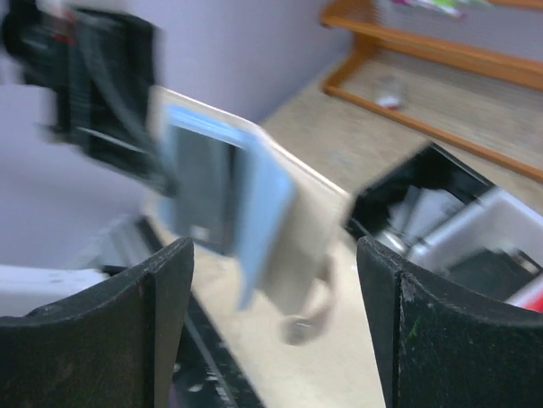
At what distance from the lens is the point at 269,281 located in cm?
24.1

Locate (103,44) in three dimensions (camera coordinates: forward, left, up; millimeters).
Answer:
(228, 109, 103)

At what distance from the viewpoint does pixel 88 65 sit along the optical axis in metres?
0.235

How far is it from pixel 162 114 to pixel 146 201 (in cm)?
59.3

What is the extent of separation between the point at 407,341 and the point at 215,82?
28.27 inches

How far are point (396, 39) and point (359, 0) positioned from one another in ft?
0.570

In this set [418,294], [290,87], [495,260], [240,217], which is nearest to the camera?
[418,294]

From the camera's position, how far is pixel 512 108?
592mm

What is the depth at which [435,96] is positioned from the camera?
66.8cm

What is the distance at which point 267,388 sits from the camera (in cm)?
48.9

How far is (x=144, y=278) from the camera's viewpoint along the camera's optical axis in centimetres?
9.8

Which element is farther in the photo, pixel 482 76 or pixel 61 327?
pixel 482 76

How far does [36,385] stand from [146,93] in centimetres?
23.4

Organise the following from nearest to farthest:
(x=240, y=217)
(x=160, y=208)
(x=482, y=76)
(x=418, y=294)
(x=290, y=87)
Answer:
(x=418, y=294) → (x=240, y=217) → (x=160, y=208) → (x=482, y=76) → (x=290, y=87)

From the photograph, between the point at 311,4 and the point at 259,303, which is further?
the point at 311,4

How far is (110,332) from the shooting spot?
0.250 ft

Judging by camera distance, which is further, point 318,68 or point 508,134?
point 318,68

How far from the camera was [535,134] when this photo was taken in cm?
55.1

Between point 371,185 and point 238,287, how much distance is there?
0.901 ft

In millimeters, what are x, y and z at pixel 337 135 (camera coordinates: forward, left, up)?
(703, -133, 137)

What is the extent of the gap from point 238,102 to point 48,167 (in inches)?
15.60

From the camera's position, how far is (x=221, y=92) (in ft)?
2.463

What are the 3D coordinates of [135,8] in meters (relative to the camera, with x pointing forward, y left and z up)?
(0.582, 0.224, 0.323)
